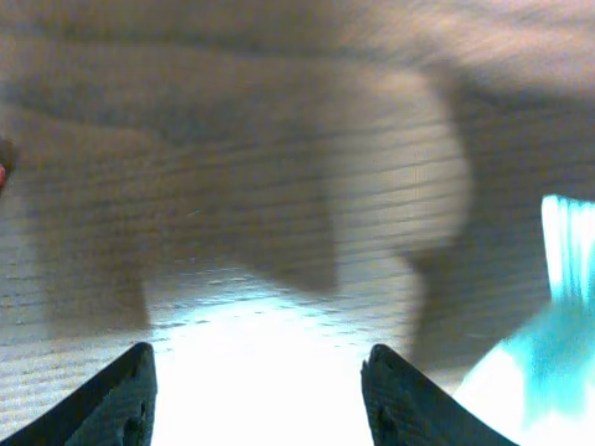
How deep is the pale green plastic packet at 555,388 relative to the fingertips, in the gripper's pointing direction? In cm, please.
That'd be 2.1 cm.

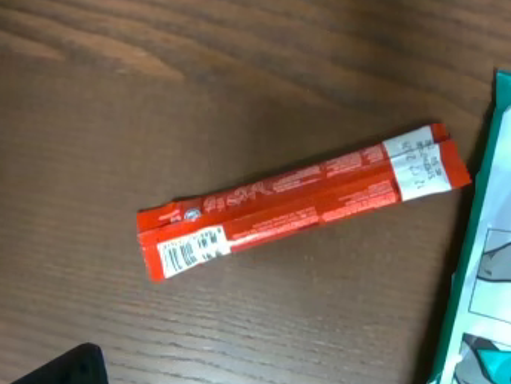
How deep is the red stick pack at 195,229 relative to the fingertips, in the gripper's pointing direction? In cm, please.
That'd be 12.9 cm.

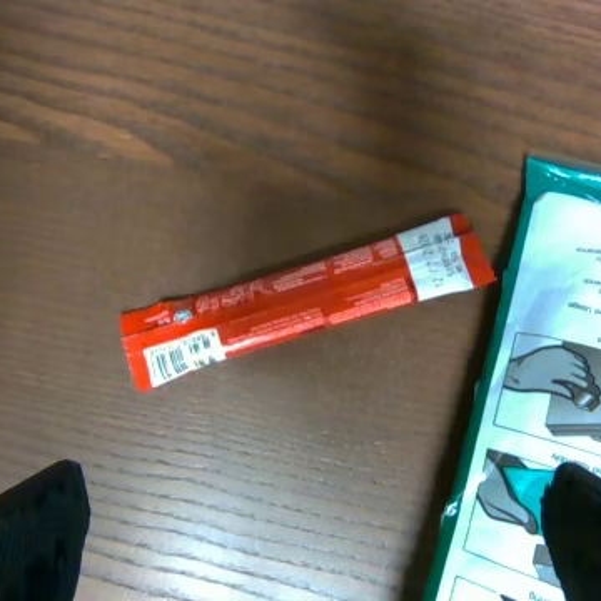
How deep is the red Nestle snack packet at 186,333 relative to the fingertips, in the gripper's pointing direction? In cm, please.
That'd be 12.9 cm.

